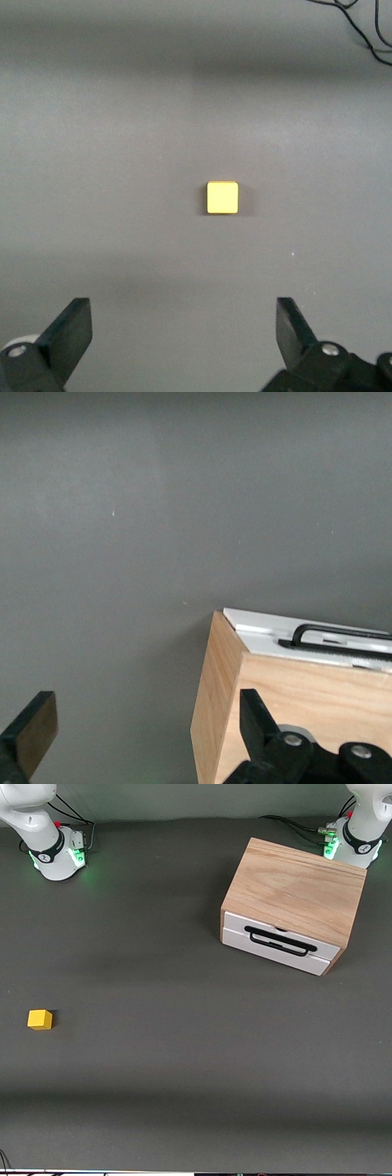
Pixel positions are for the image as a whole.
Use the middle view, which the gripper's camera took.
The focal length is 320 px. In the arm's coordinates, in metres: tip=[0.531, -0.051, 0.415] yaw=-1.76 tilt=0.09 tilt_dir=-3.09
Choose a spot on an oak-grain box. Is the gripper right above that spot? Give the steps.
Oak-grain box: at (314, 710)
Going straight down, the gripper lands at: (158, 584)
Gap right in the picture: about 0.199 m
Gap up in the picture: about -0.136 m
Picture right, in the arm's axes = (cos(yaw), sin(yaw)) = (cos(-1.76), sin(-1.76)) = (-0.188, -0.982)
Picture up, in the arm's axes = (-sin(yaw), cos(yaw)) = (0.982, -0.188)
Move = gap right * picture right + gap up * picture up = 0.199 * (-0.188, -0.982) + (-0.136) * (0.982, -0.188) = (-0.171, -0.170) m
Target = tip + move = (0.531, -0.051) + (-0.171, -0.170) = (0.360, -0.221) m
Length of the move = sqrt((-0.171)^2 + (-0.170)^2) = 0.241 m
Lined up (within 0.02 m)? 0.241 >= 0.02, so no
